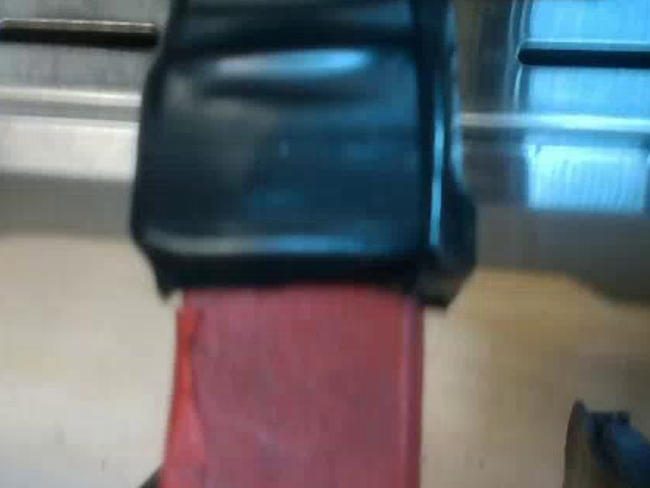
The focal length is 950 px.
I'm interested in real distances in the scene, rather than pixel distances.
How far is the point at (295,368) located from the point at (108,452)? Round it. Answer: ~17 centimeters.
Tell me the distance from the camera to the point at (588,153). Round it. Answer: ~18 centimeters.
I need to know which of the point at (571,133) and the point at (295,368) is farther from the camera. Answer: The point at (571,133).
What depth would a depth sensor at the camera report for the point at (614,234)? Round it. Answer: ~19 centimeters.
How far is the point at (588,153) away from the point at (614,234)? Round it. Answer: ~2 centimeters.
Roughly how far is the point at (571,133) from the point at (251,398) in the actual scene? Round it. Answer: ~12 centimeters.
